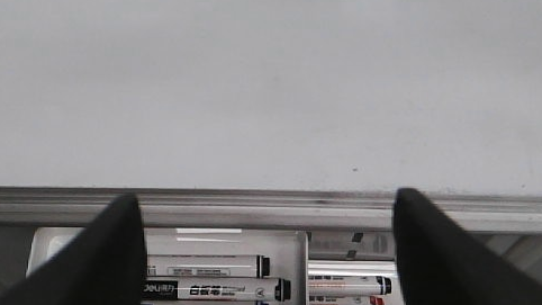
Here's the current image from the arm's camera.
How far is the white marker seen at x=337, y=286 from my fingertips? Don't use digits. Fifteen inches
